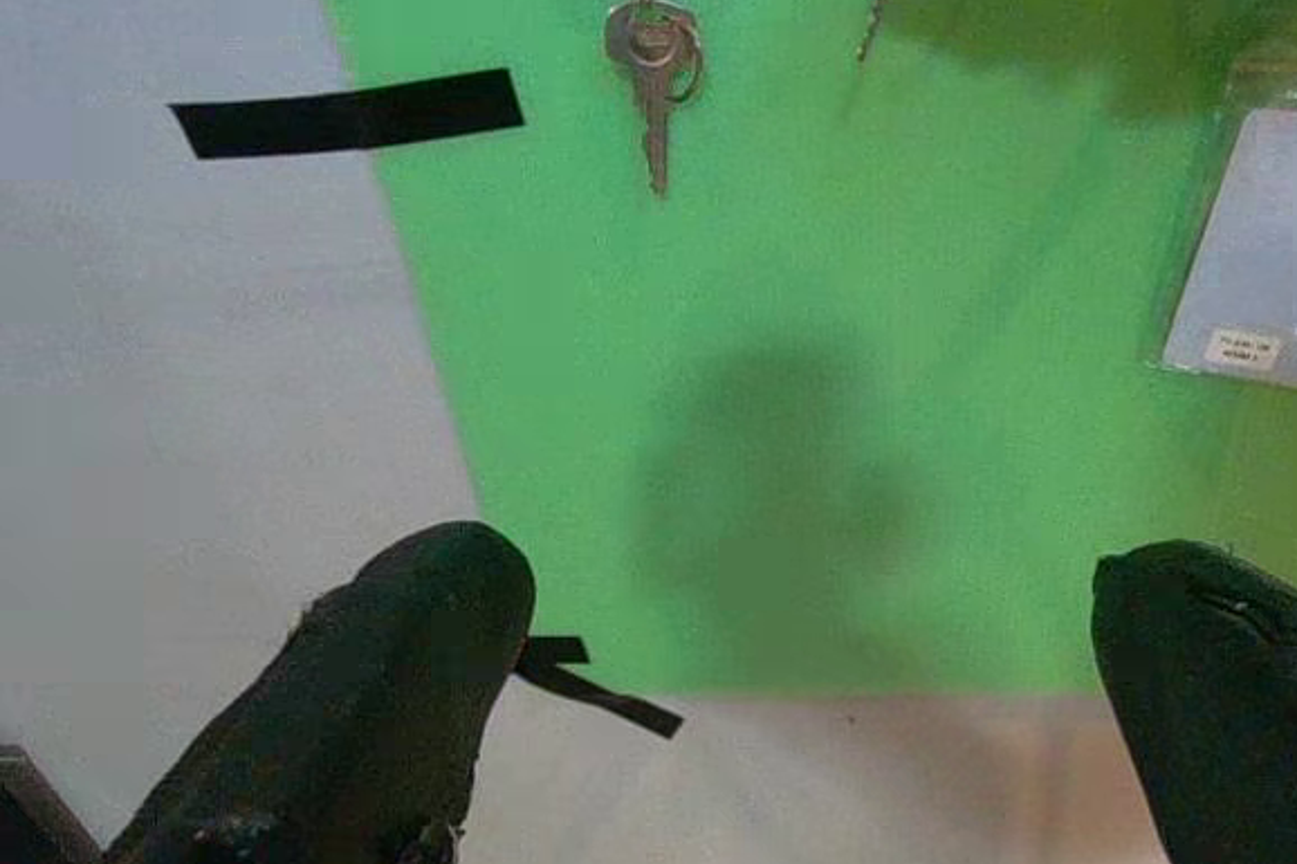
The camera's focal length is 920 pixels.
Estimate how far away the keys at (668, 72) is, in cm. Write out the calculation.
Real size ≈ 2.1 cm
Edge pixels: (631, 85), (701, 61)
Size in pixels = √((701 − 631)² + (85 − 61)²) = 74 px
Distance = focal length × real size / size in pixels = 920 × 2.1 / 74 = 26.1 cm
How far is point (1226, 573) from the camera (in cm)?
8.4
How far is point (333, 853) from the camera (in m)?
0.062
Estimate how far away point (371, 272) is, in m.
0.301
